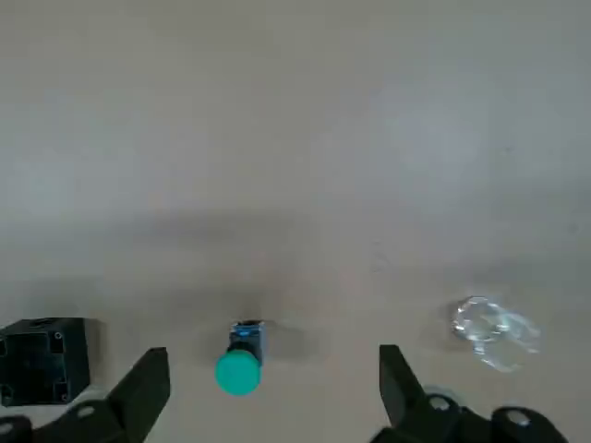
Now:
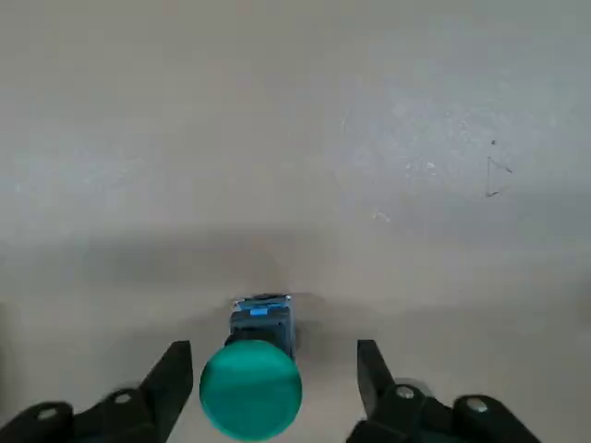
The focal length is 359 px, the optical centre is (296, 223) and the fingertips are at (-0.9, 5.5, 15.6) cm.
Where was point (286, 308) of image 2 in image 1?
[259, 332]
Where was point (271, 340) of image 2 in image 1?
[251, 351]
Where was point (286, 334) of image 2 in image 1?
[259, 348]
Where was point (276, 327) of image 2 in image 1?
[254, 342]
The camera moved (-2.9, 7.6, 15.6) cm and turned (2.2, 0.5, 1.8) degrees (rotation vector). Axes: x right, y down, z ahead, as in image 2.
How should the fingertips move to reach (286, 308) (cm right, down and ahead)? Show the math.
Same point in image 1: (259, 332)
Lens distortion: small
Without the rotation = (259, 332) rotated by (-2.2, -0.5, -1.8) degrees = (259, 349)
Parallax in y = 349 - 308 = 41 px
Pixels from centre = 349 - 223 = 126 px
Depth = (focal length × move down - pixels from centre × move ahead) / parallax = (359 × 7.6 - 126 × 15.6) / 41 = (2728.4 - 1965.6) / 41 = 762.8 / 41 = 18.6 cm
Right of the camera = (x - centre x) × depth / focal length = (286 - 296) × 18.6 / 359 = -0.5 cm
Down from the camera = (y - centre y) × depth / focal length = (308 - 223) × 18.6 / 359 = 4.4 cm
From the fingertips = (right, down, depth) - fingertips = (-0.5, 4.4, 18.6) - (-0.9, 5.5, 15.6) = (0.4, -1.1, 3.0) cm
Would closing now pinch that exact spot? no
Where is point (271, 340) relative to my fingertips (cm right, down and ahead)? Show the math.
Same point in image 1: (251, 351)
Lens distortion: small, but there's too little parallax to triangulate reliably
Depth by eye ≈ 15.5 cm
Right of the camera = (x - centre x) × depth / focal length = (271 - 296) × 15.5 / 359 = -1.1 cm
Down from the camera = (y - centre y) × depth / focal length = (340 - 223) × 15.5 / 359 = 5.1 cm
From the fingertips = (right, down, depth) - fingertips = (-1.1, 5.1, 15.5) - (-0.9, 5.5, 15.6) = (-0.2, -0.4, -0.1) cm
Would closing now pinch that exact spot? yes
